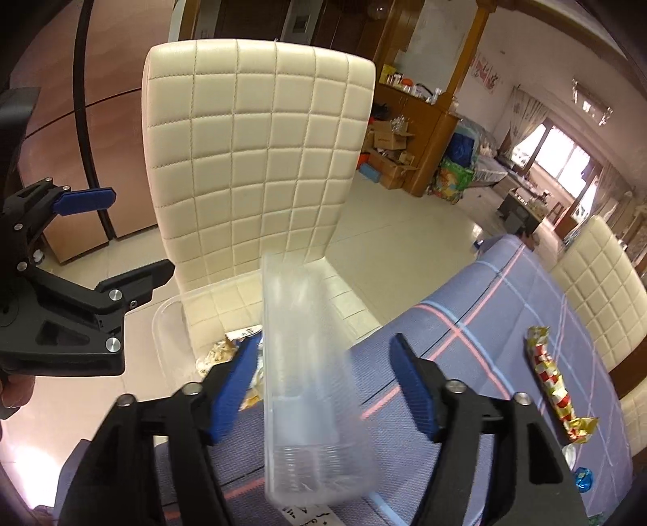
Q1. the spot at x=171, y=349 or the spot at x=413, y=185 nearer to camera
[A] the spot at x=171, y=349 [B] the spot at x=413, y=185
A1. [A]

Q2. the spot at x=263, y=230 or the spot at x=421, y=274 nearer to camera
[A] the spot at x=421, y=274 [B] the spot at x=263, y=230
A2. [B]

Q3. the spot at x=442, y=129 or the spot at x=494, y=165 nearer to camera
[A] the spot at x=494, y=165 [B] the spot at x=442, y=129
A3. [B]

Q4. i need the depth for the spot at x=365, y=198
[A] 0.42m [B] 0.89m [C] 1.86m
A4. [C]

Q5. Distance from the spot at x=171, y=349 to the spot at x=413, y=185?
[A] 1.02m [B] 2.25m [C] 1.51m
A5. [B]

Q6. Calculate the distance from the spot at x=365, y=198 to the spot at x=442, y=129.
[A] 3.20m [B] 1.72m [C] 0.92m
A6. [C]

